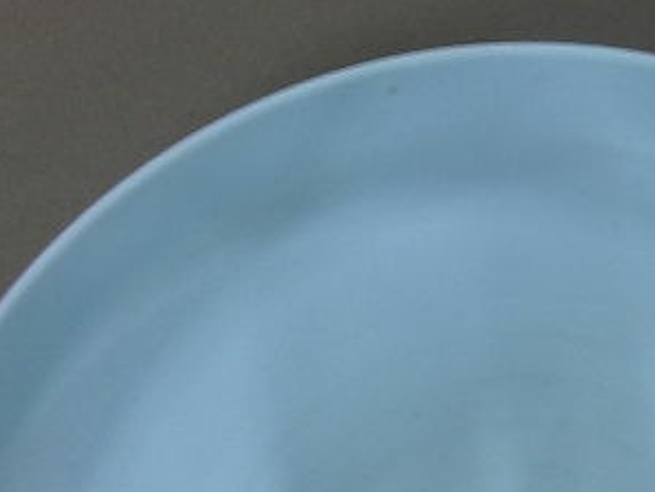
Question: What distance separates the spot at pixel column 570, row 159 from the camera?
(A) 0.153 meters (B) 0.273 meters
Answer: A

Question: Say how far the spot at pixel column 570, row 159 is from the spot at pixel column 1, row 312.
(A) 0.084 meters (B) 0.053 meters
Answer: A

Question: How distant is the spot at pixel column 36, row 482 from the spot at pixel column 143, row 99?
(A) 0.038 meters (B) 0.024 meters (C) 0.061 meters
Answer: C

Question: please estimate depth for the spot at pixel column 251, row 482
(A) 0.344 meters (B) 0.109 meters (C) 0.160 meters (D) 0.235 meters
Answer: C

